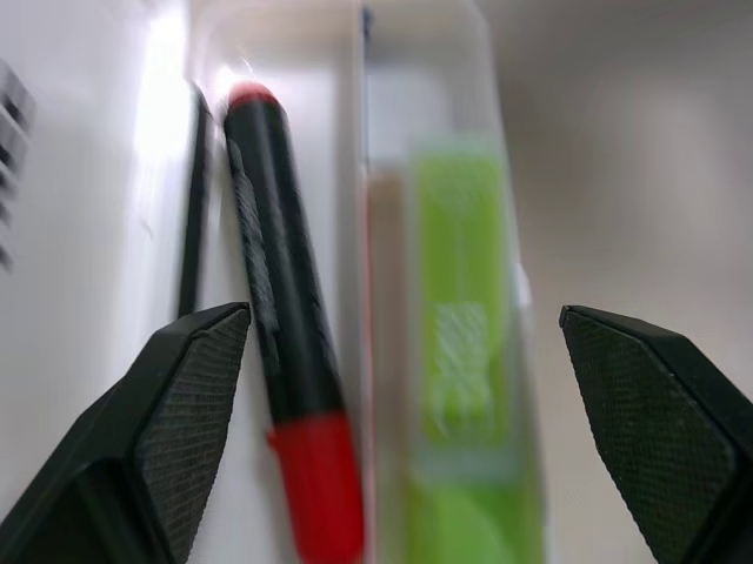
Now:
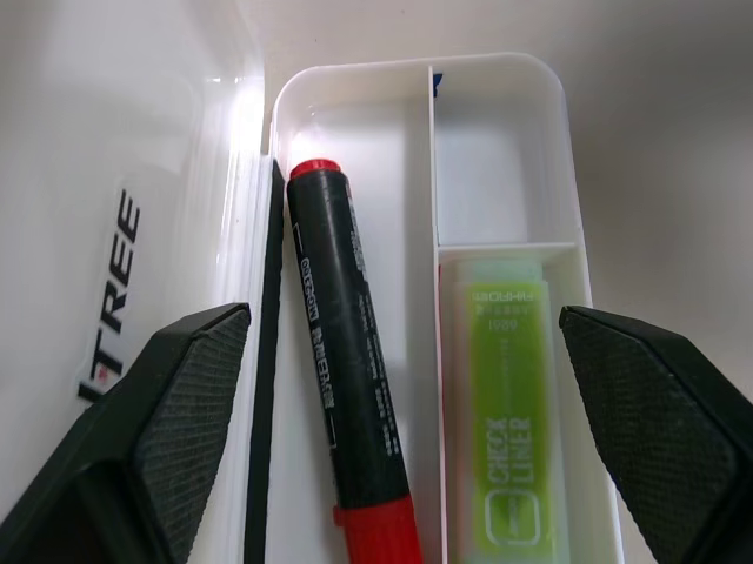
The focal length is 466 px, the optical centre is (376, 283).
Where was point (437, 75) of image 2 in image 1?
[368, 16]
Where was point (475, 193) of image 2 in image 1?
[404, 130]
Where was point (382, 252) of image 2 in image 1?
[312, 185]
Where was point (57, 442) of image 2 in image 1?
on the gripper
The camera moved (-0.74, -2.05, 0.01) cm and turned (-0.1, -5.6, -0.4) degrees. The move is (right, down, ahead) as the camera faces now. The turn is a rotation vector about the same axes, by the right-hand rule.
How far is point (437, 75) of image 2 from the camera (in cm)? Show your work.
In image 1: (368, 16)
Lens distortion: small
With the camera's turn undone = (368, 16) rotated by (0.1, 5.6, 0.4) degrees = (416, 14)
Shift in y = 14 - 75 = -61 px
Pixels from centre = 14 - 283 = -269 px
Depth = (focal length * move down - pixels from centre * move ahead) / shift = (466 * (-2.05) - (-269) * 0.01) / (-61) = (-955.3 - (-2.69)) / (-61) = -952.61 / (-61) = 15.6 cm
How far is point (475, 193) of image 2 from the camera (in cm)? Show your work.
In image 1: (404, 130)
Lens distortion: small
With the camera's turn undone = (404, 130) rotated by (0.1, 5.6, 0.4) degrees = (451, 128)
Shift in y = 128 - 193 = -65 px
Pixels from centre = 128 - 283 = -155 px
Depth = (focal length * move down - pixels from centre * move ahead) / shift = (466 * (-2.05) - (-155) * 0.01) / (-65) = (-955.3 - (-1.55)) / (-65) = -953.75 / (-65) = 14.7 cm
